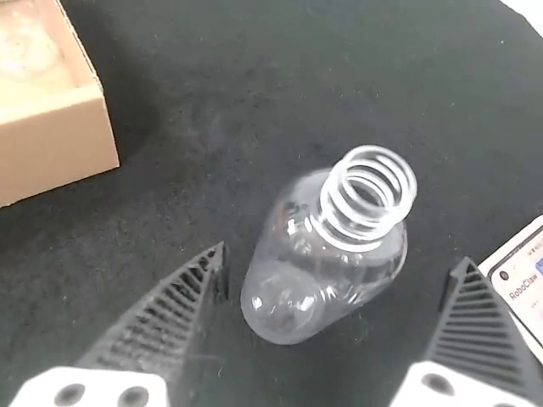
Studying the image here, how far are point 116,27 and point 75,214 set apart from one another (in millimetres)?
134

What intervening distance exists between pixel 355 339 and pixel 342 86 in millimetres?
159

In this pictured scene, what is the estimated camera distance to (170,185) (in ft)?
0.67

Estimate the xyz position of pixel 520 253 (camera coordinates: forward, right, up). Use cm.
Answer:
(21.6, 14.2, -3.1)

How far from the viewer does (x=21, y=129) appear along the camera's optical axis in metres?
0.15

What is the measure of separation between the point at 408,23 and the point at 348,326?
0.777ft

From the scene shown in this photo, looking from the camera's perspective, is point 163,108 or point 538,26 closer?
point 163,108

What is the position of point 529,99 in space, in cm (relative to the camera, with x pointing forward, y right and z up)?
(27.8, 19.0, 7.2)

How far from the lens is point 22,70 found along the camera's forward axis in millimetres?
218

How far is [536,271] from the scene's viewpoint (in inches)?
8.36

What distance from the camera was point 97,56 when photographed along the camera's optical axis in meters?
0.24

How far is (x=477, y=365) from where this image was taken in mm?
79

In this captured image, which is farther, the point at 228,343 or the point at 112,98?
the point at 112,98

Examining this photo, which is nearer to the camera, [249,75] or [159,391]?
[159,391]

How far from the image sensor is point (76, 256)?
0.18 m

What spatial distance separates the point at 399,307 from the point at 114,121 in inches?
7.13

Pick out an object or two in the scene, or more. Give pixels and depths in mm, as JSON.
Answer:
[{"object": "phone", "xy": [526, 275], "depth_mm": 210}, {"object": "box", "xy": [42, 127], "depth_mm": 160}]

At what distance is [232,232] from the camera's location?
19.6 centimetres
